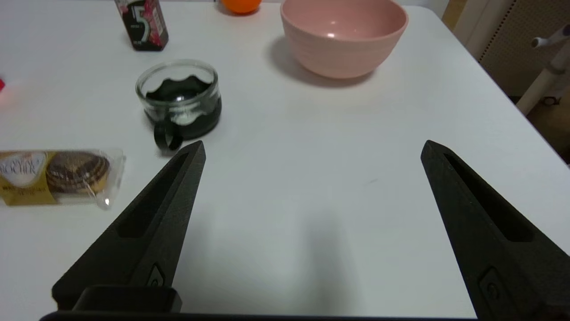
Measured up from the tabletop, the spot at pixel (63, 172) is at 29 mm.
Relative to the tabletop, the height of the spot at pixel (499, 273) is 145 mm.
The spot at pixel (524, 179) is 0 mm above the tabletop.
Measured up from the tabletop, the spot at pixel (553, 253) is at 151 mm.
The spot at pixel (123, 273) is 150 mm above the tabletop.
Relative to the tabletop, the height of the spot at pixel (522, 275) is 152 mm.
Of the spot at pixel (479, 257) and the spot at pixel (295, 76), the spot at pixel (479, 257) is higher.
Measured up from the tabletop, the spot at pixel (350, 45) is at 70 mm.
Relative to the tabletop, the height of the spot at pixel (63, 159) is 32 mm.
